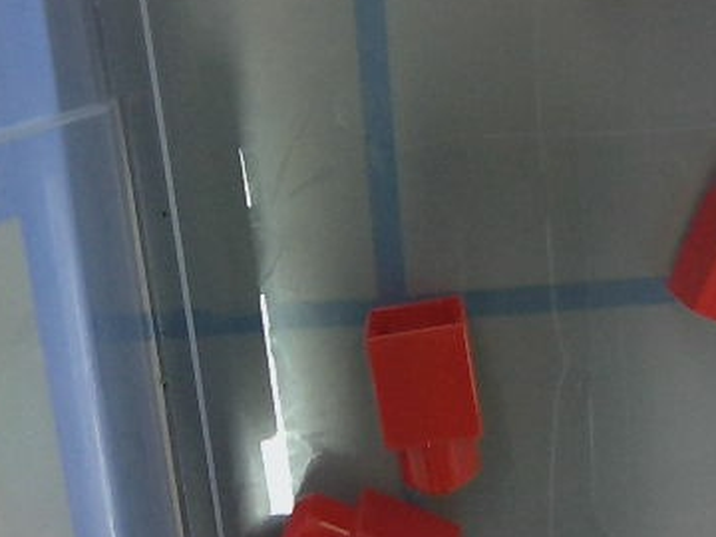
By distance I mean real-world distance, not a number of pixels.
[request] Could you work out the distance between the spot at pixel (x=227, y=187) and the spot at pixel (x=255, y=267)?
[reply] 1.1 inches.
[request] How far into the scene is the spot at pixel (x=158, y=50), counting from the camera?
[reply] 11.6 inches.
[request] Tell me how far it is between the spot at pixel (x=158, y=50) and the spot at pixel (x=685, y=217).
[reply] 7.0 inches.
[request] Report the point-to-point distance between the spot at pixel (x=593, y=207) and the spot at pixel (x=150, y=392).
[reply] 6.4 inches.
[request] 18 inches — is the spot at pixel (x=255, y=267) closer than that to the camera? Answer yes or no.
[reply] Yes.
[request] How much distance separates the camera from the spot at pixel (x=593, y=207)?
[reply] 11.8 inches.
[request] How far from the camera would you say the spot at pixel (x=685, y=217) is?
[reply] 11.7 inches.
